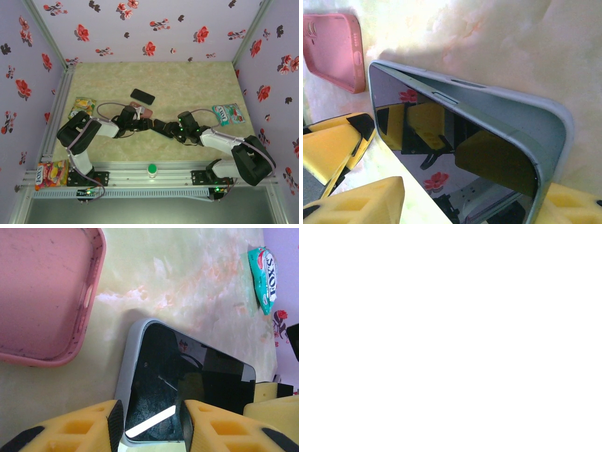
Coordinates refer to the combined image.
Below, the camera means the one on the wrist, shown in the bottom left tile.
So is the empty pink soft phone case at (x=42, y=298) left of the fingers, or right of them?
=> left
